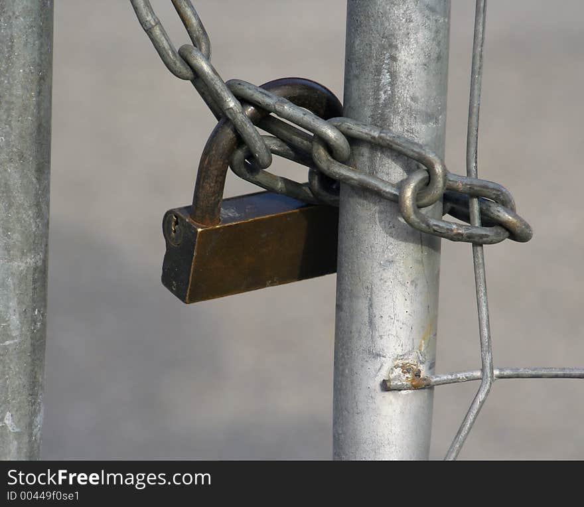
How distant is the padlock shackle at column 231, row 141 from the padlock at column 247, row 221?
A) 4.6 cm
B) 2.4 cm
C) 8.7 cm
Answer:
A
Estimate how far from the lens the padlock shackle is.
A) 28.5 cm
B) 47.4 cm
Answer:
B
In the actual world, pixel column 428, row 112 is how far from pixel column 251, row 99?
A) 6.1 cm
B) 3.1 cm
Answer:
A
